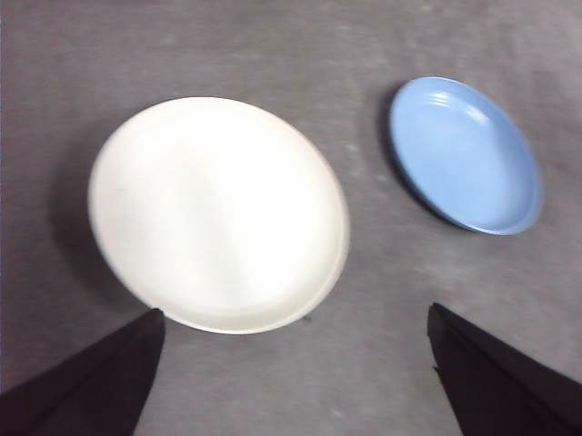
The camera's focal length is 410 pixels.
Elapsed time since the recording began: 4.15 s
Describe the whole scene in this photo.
A white oval dish and a blue oval dish rest on a dark grey, mottled surface. Both look empty. Two dark gripper fingers reach in from the bottom corners.

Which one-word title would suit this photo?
Dishes

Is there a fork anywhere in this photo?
No, there isn't.

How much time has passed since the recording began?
4.15 seconds

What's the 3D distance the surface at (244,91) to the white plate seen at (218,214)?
0.141 metres

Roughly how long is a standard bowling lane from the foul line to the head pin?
It is about 18 metres, or 60 feet, long.

